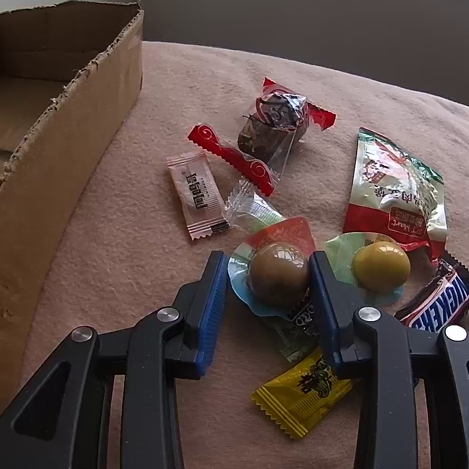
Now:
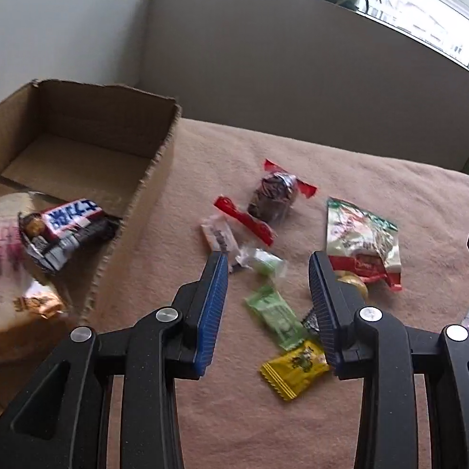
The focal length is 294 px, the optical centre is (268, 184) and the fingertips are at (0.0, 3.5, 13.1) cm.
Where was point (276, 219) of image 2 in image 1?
[278, 157]
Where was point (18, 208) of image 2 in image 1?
out of view
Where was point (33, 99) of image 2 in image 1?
out of view
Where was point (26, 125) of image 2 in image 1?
out of view
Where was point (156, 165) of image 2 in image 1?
[83, 76]
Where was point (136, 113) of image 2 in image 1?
[94, 31]
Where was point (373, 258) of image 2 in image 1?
[413, 217]
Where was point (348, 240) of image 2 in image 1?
[383, 186]
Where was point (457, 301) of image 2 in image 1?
out of view
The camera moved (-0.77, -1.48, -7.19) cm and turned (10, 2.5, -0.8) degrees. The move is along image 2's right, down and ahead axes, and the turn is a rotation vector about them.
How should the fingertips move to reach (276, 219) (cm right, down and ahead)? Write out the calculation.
In image 1: (278, 157)
Lens distortion: small
Corrected for the turn = (278, 157) rotated by (-10, -2.5, 0.8) degrees = (265, 209)
Disparity in x = 265 − 276 = -11 px
Pixels from centre = 265 − 268 = -3 px
Depth = (focal length × move right − pixels from centre × move ahead) ÷ disparity = (294 × (-0.77) − (-3) × (-7.19)) ÷ (-11) = (-226.38 − 21.57) ÷ (-11) = -247.95 ÷ (-11) = 22.5 cm
Right of the camera = (x − centre x) × depth ÷ focal length = (276 − 268) × 22.5 ÷ 294 = 0.6 cm
Down from the camera = (y − centre y) × depth ÷ focal length = (219 − 184) × 22.5 ÷ 294 = 2.7 cm
From the fingertips = (right, down, depth) − fingertips = (0.6, 2.7, 22.5) − (0.0, 3.5, 13.1) = (0.6, -0.8, 9.4) cm
Would the fingertips close on that exact spot? no
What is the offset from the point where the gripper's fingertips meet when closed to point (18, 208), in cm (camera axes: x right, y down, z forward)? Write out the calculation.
In image 1: out of view, so can't triangulate
Depth ≈ 13.8 cm
Right of the camera ≈ -16.1 cm
Down from the camera ≈ 1.5 cm
From the fingertips = (right, down, depth) − fingertips = (-16.1, 1.5, 13.8) − (0.0, 3.5, 13.1) = (-16.1, -2.0, 0.7) cm
Would the fingertips close on that exact spot? no
